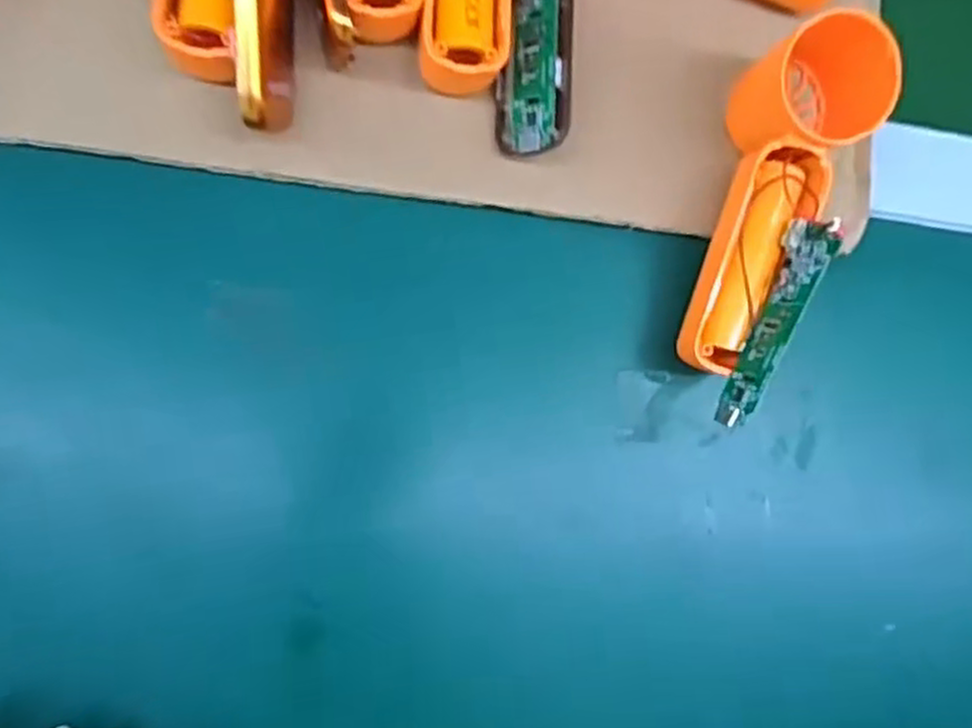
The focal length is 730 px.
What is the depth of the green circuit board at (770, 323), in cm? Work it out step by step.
Opposite edges: (823, 222), (720, 426)
Real size ≈ 8.3 cm
Size in pixels = √((823 - 720)² + (426 - 222)²) = 229 px
Distance from the camera = focal length · real size / size in pixels = 730 · 8.3 / 229 = 26.5 cm
